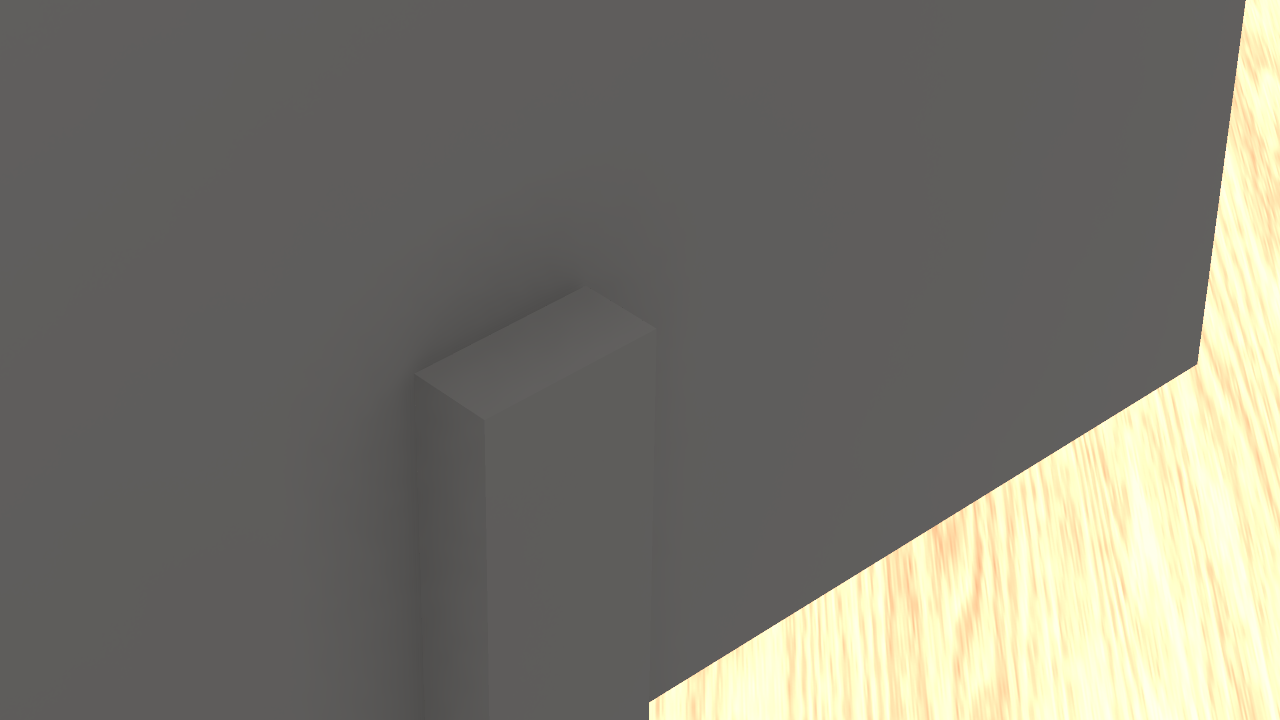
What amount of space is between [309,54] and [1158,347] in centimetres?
39.6

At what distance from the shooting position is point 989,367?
38.59 inches

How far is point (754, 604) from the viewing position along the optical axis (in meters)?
0.947

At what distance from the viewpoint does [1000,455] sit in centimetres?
100.6

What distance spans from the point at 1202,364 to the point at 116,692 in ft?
2.034

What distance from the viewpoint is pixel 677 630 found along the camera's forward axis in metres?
0.926

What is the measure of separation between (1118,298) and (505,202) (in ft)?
0.920

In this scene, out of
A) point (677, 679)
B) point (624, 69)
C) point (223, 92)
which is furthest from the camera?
point (677, 679)

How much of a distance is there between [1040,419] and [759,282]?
0.163 m

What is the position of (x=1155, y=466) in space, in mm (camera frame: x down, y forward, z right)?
(39, 1238, 188)

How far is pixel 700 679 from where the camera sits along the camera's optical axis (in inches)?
44.80

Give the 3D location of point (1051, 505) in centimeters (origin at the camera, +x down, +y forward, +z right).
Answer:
(5.2, 121.9, 14.8)

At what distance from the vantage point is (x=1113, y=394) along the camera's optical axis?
1.038m

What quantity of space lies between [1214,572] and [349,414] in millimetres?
485

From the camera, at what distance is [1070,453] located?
124.4cm

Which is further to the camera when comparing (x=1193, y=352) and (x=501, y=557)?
(x=1193, y=352)

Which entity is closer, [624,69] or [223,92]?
[223,92]

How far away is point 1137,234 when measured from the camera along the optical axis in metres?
1.006

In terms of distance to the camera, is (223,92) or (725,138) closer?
(223,92)

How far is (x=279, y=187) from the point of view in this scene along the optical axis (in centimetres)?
74.0

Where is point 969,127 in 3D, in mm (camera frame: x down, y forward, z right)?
(-63, 919, 89)

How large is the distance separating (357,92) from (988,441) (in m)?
0.313

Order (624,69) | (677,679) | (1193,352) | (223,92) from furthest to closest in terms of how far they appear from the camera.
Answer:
(1193,352) > (677,679) > (624,69) > (223,92)
